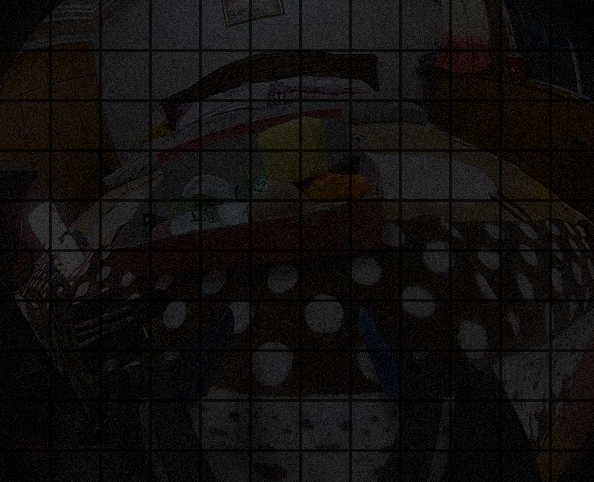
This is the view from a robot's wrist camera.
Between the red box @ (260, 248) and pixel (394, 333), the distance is 12.5 cm.
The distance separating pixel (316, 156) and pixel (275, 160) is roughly 4.4 cm.
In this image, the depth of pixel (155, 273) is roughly 21.3 cm.
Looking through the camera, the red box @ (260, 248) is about 18.2 cm away.
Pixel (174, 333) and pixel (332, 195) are 17.9 cm apart.
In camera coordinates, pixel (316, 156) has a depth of 18.6 cm.
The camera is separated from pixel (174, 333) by 15.8 cm.
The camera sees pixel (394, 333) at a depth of 8.5 cm.
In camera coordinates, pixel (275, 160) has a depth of 20.8 cm.
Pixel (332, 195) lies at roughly 19.6 cm from the camera.
